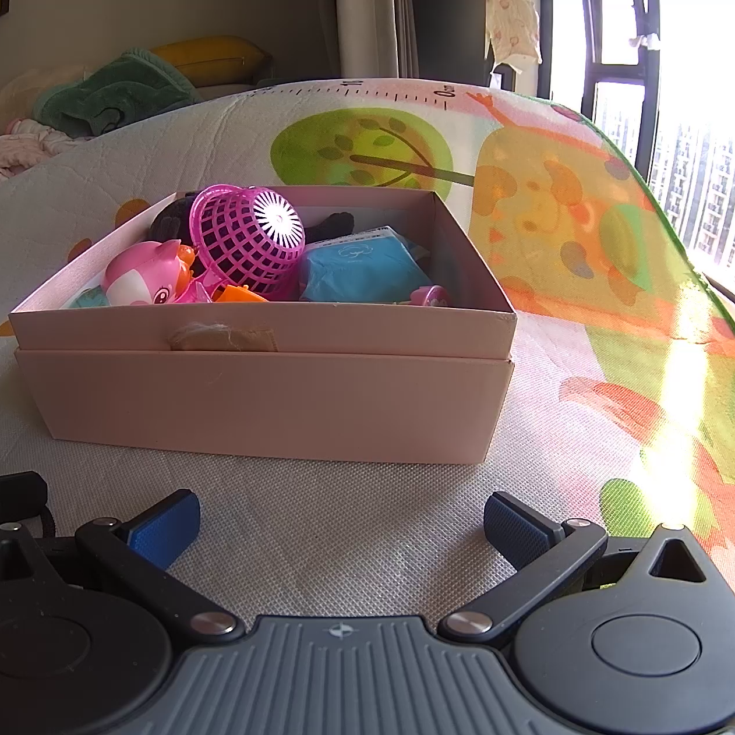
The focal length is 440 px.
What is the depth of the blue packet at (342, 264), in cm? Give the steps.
Real size ~ 6.0 cm
Edges: (300, 264), (417, 264)
Size in pixels = 417 - 300 = 117 px
Depth = focal length * real size / size in pixels = 440 * 6.0 / 117 = 22.6 cm
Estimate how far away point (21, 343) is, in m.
0.144
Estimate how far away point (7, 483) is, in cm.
12.8
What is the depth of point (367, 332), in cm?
13.6
